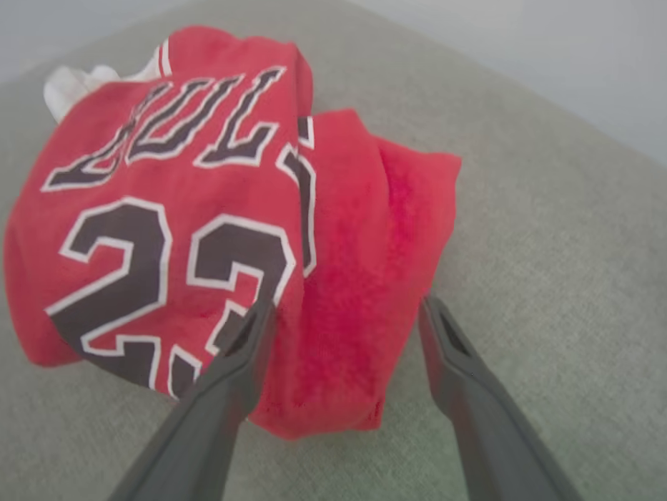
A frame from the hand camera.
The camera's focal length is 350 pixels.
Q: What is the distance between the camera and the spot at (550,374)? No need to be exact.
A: 0.15 m
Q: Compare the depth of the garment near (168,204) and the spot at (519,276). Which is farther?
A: the spot at (519,276)
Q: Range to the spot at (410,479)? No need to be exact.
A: 0.13 m
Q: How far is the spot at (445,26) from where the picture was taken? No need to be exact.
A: 0.41 m
